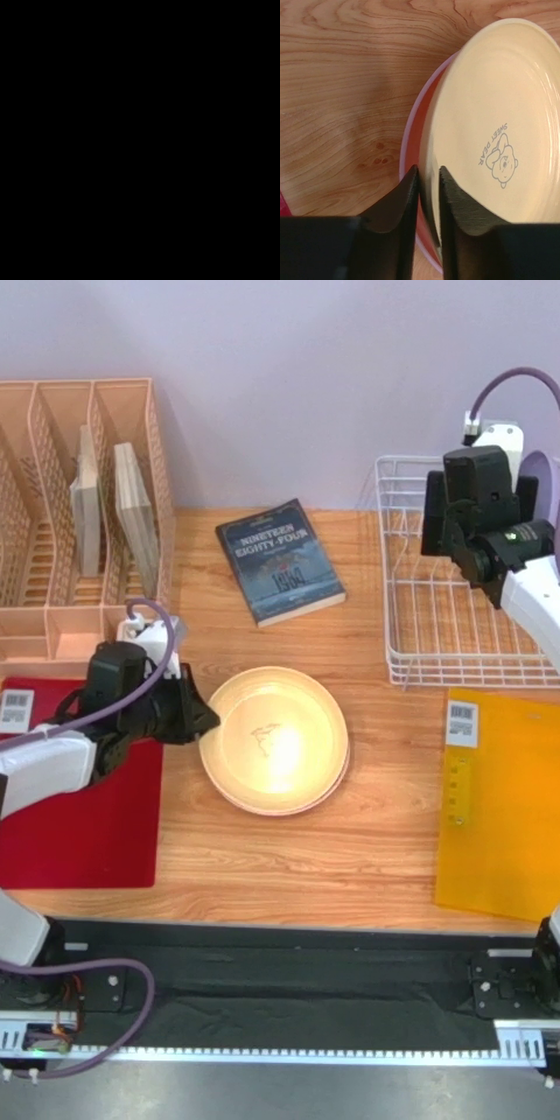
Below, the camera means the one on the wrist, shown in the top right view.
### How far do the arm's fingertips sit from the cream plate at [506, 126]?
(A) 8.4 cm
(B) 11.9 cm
A

